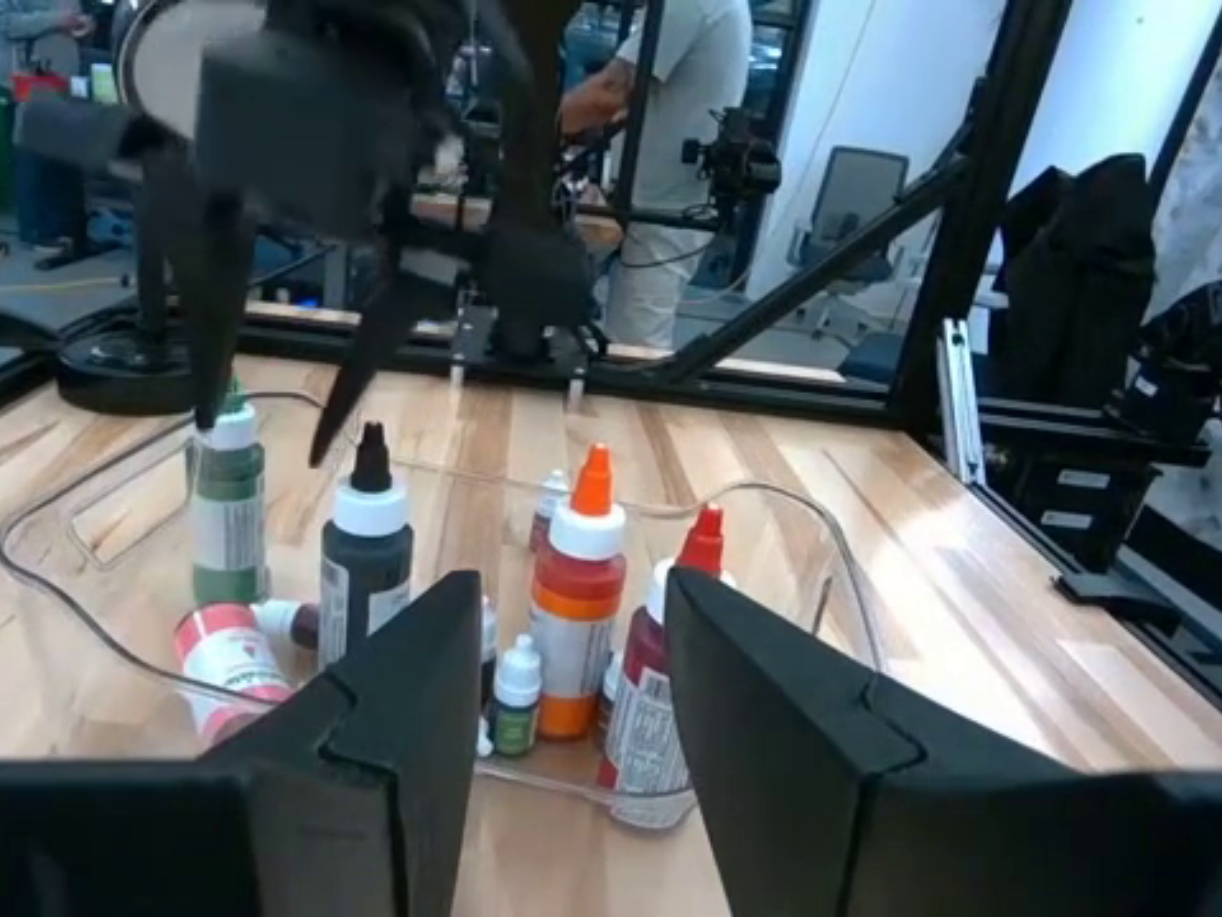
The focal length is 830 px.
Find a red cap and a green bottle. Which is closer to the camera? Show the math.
Red cap: at (706, 538), depth ≈ 26.9 cm
Green bottle: at (230, 457), depth ≈ 36.3 cm
Compare the depths: 26.9 < 36.3
Closer: red cap
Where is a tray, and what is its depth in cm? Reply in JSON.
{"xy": [95, 546], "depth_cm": 43.3}
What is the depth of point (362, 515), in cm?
29.9
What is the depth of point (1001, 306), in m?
2.269
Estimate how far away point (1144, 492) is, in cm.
82.2
